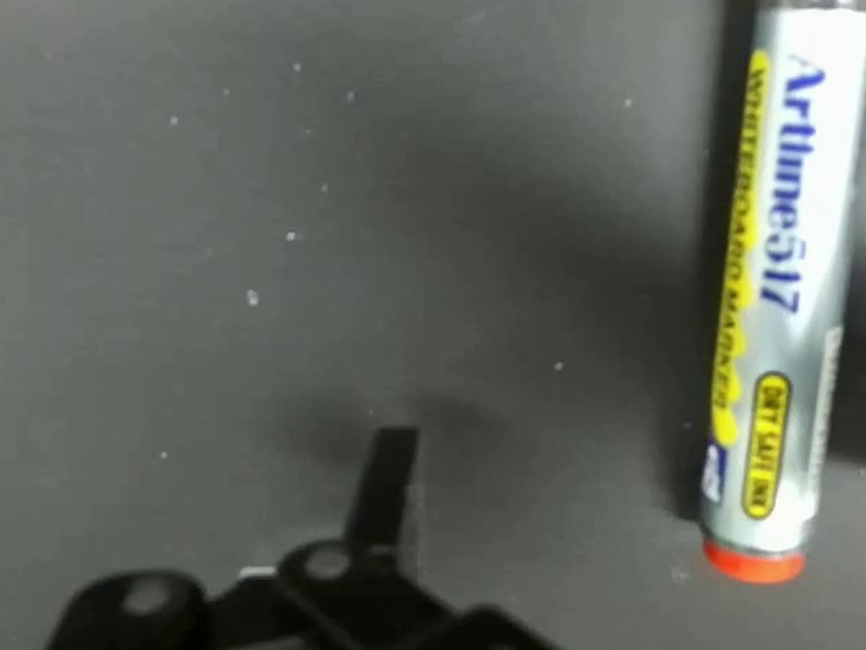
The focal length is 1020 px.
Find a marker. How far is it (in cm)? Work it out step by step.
Pixel: (791, 331)
Edge pixels: (734, 197), (849, 214)
Size in the image = √((849 − 734)² + (214 − 197)²) = 116 px
Actual size ≈ 1.6 cm
Depth = focal length × actual size ÷ size in the image = 1020 × 1.6 ÷ 116 = 14.1 cm
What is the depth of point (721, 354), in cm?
16.1
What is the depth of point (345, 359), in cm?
17.6
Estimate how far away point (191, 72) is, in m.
0.16
